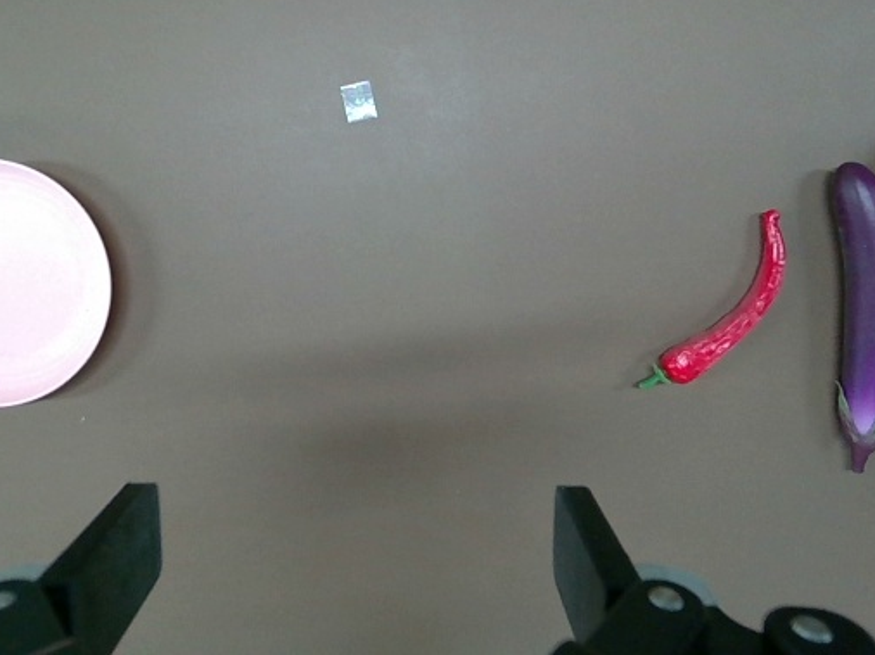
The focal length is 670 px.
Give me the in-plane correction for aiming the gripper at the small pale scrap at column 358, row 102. Left 2.5 centimetres; up 14.5 centimetres
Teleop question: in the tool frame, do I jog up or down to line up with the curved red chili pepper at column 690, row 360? Down
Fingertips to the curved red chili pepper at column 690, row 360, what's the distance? 43.8 centimetres
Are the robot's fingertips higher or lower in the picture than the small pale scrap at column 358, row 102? Lower
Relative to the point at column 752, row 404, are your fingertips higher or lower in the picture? Lower
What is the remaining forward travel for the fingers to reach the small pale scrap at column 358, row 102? 38.9 centimetres
